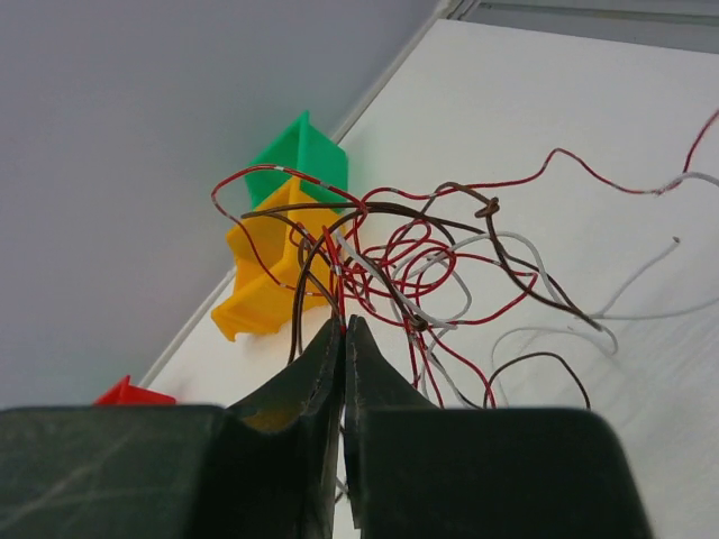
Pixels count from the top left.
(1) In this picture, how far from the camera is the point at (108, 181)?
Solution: Approx. 23.5 in.
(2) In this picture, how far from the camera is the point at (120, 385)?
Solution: Approx. 23.6 in.
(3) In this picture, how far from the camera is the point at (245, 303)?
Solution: Approx. 18.5 in.
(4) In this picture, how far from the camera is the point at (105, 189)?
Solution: Approx. 23.6 in.
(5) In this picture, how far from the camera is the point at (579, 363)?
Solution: Approx. 10.3 in.
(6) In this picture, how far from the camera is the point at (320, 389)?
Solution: Approx. 3.5 in.
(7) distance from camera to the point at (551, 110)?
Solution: Approx. 14.6 in.
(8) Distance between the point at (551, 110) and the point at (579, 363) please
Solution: Approx. 8.7 in.
